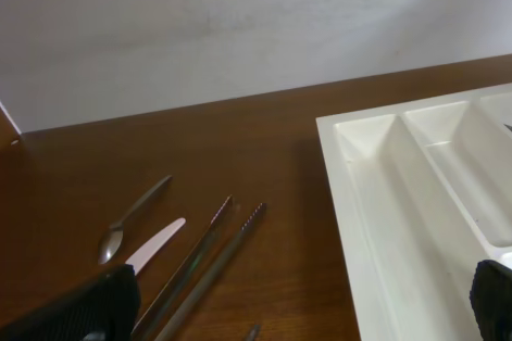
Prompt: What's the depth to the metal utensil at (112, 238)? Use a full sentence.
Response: Relative to the camera, the metal utensil at (112, 238) sits at a depth of 359 mm.

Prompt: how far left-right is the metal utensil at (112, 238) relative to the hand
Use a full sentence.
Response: To line the gripper up with the metal utensil at (112, 238), it needs to move 200 mm to the left.

